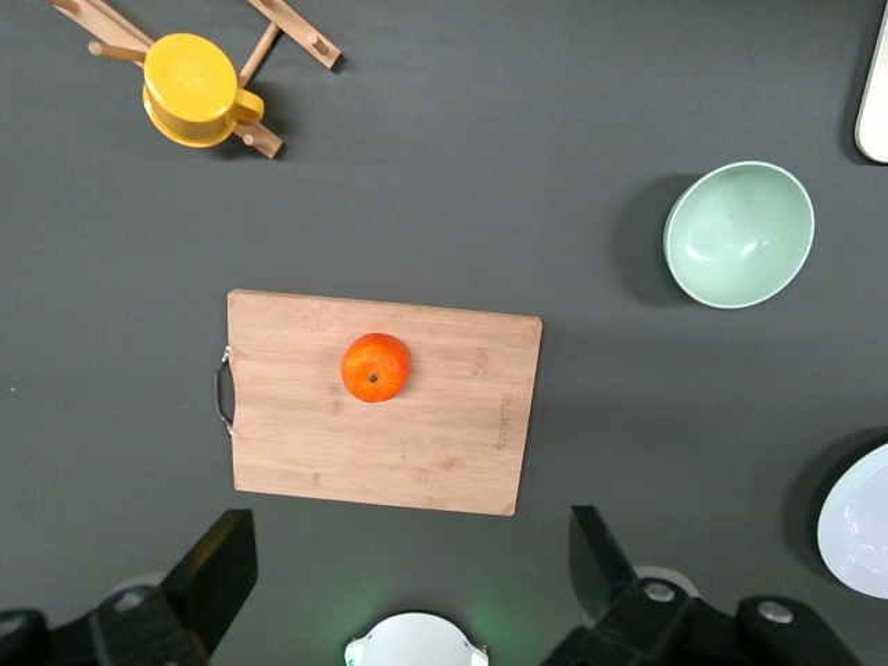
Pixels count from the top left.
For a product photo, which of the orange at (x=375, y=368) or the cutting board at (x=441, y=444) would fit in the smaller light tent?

the orange

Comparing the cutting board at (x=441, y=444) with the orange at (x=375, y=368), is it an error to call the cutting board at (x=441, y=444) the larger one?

no

